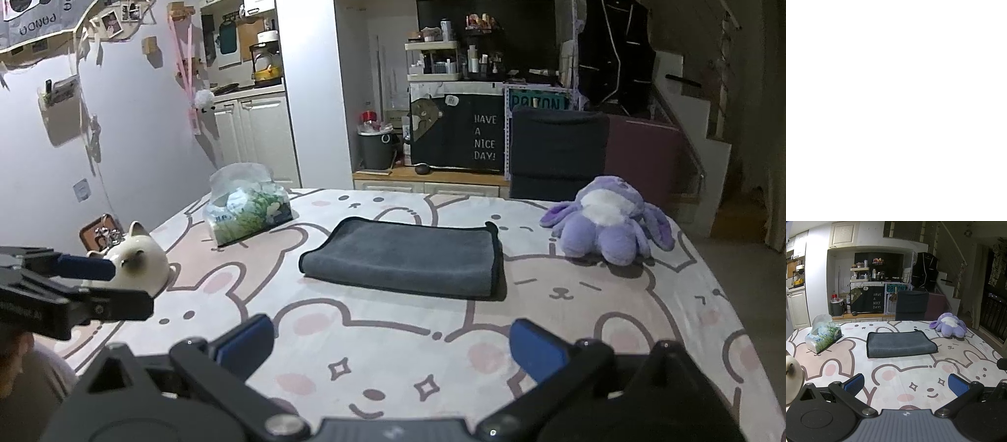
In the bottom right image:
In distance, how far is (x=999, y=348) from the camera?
2.036m

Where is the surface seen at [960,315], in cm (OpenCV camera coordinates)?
(159.0, -44.8, 291.7)

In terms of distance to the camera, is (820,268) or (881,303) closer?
(820,268)

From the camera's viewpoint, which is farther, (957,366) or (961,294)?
(961,294)

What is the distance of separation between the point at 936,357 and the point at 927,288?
1.929m

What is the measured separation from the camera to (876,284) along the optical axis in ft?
6.899

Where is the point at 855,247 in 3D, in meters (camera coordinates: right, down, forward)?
(-0.713, -1.429, 1.722)

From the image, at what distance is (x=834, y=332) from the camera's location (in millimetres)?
542

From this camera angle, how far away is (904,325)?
75.9cm

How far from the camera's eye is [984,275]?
228.5cm

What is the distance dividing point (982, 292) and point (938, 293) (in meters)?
1.284

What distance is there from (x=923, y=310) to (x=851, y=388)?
147.8 cm

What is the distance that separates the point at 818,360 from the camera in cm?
43.4

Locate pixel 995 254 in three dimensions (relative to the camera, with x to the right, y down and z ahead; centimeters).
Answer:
(164.1, -141.3, 138.4)

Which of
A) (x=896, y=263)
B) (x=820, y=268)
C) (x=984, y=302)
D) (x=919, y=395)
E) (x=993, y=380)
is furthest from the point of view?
(x=984, y=302)

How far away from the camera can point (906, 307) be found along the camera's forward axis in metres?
1.424

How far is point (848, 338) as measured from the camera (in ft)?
1.956

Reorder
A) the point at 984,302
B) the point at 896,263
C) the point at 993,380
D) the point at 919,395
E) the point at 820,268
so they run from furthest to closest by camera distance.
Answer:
1. the point at 984,302
2. the point at 896,263
3. the point at 820,268
4. the point at 993,380
5. the point at 919,395

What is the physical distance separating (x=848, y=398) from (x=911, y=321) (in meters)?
0.772

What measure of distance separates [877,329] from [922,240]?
1.982m

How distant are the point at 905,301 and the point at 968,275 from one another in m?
2.290

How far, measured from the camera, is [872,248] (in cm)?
188.9
